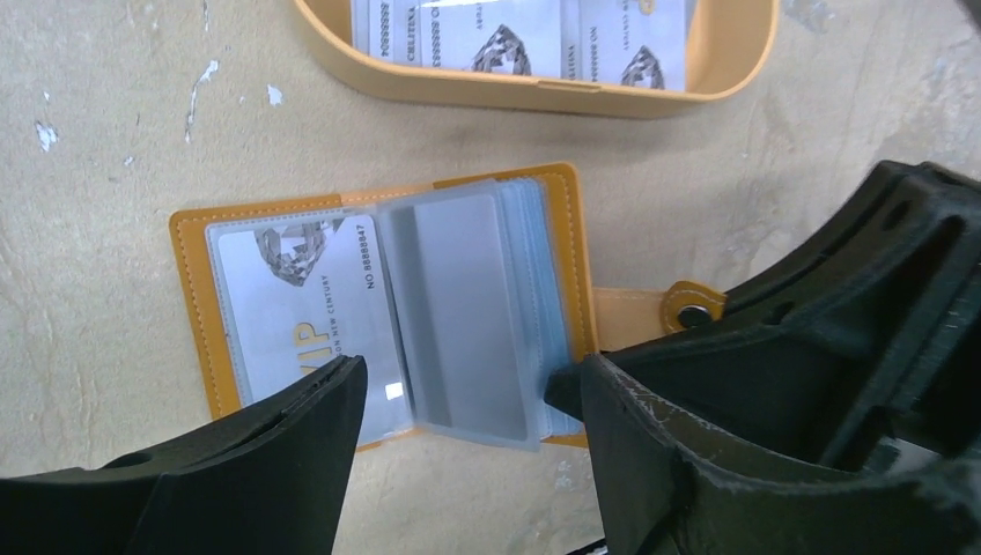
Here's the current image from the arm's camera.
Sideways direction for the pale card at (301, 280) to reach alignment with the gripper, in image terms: right.
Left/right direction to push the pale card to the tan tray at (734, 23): right.
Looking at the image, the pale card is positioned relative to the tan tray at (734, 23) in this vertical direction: down.
